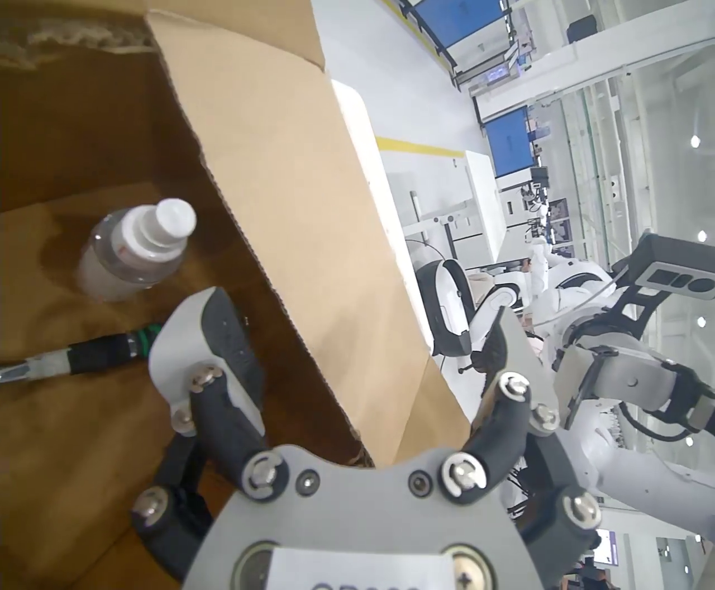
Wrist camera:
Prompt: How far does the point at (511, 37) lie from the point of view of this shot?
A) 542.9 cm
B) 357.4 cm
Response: B

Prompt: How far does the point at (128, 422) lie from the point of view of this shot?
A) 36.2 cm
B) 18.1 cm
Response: B

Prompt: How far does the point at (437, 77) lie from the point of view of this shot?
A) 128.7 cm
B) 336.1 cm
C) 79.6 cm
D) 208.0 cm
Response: B

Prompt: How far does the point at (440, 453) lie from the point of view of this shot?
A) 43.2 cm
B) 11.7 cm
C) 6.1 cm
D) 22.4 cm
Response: C

